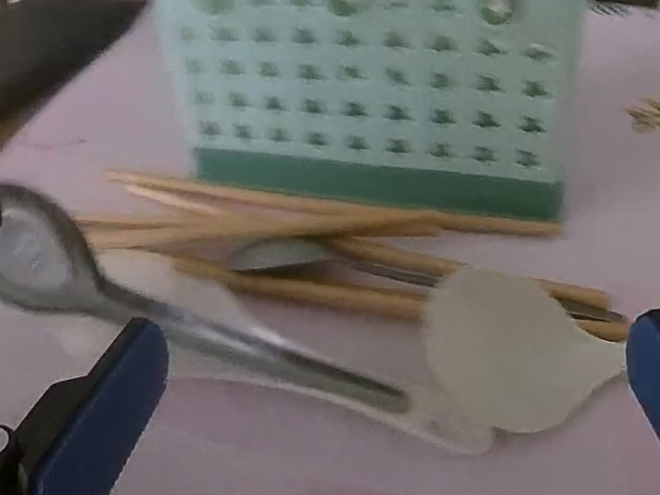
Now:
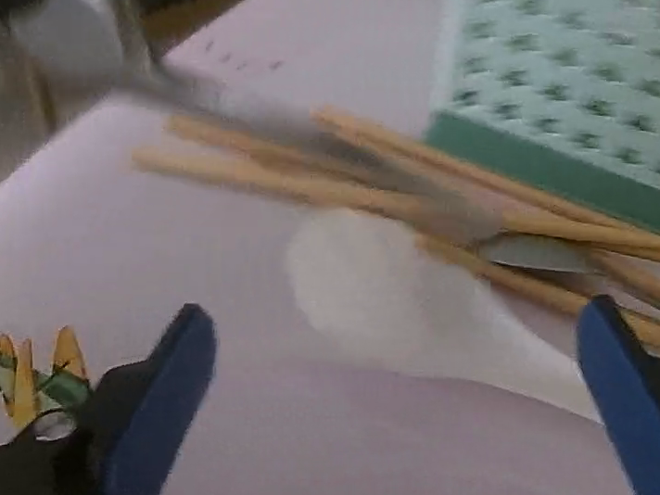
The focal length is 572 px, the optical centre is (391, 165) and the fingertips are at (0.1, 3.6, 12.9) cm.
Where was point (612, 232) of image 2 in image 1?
[354, 218]
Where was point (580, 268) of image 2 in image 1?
[318, 258]
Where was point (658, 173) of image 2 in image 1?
[390, 152]
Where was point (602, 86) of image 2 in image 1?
[311, 86]
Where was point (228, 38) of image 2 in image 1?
[43, 126]
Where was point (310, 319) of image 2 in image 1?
[64, 346]
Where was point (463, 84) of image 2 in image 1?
[203, 119]
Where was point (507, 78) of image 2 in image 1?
[233, 103]
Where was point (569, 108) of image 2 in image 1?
[292, 115]
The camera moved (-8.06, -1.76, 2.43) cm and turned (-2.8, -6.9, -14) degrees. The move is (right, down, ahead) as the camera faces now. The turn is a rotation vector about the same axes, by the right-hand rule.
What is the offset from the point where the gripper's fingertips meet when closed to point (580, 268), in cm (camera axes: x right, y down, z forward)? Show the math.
Same point in image 1: (318, 258)
Lens distortion: small
Corrected for the turn = (318, 258) rotated by (2.8, 6.9, 14) degrees = (370, 217)
Shift in x = 370 - 580 = -210 px
Pixels from centre = 370 - 391 = -21 px
Depth = (focal length · move right - pixels from centre · move ahead) / shift = (572 · (-8.06) - (-21) · 2.43) / (-210) = (-4610.32 - (-51.03)) / (-210) = -4559.29 / (-210) = 21.7 cm
Right of the camera ≈ 7.6 cm
Down from the camera ≈ 4.1 cm
From the fingertips = (right, down, depth) - fingertips = (7.6, 4.1, 21.7) - (0.1, 3.6, 12.9) = (7.5, 0.5, 8.8) cm
If I closed now, would that point be between the fingertips? no
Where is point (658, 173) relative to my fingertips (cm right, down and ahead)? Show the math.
Same point in image 1: (390, 152)
Lens distortion: too large to triangulate
Depth ≈ 22.4 cm
Right of the camera ≈ 11.4 cm
Down from the camera ≈ 0.4 cm
From the fingertips = (right, down, depth) - fingertips = (11.4, 0.4, 22.4) - (0.1, 3.6, 12.9) = (11.3, -3.2, 9.5) cm
If I closed now, would that point be between the fingertips? no
